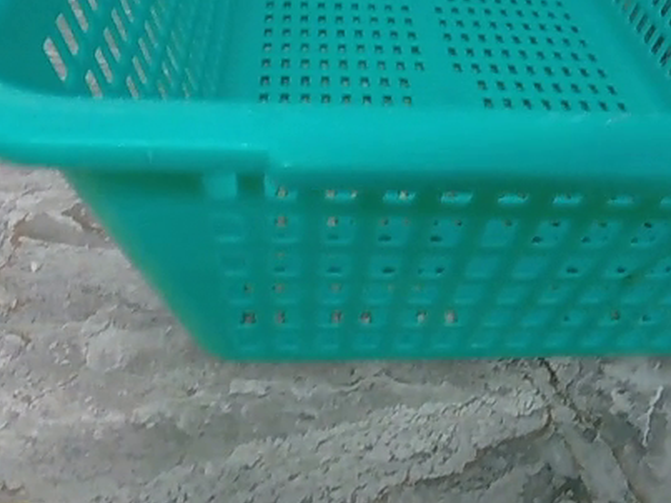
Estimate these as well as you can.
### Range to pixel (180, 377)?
7.3 inches

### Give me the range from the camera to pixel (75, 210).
9.2 inches

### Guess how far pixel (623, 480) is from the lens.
6.6 inches

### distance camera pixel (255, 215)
4.6 inches

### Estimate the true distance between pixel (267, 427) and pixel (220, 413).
0.5 inches

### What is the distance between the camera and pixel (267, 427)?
6.9 inches

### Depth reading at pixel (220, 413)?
7.0 inches

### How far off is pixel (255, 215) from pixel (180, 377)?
3.4 inches

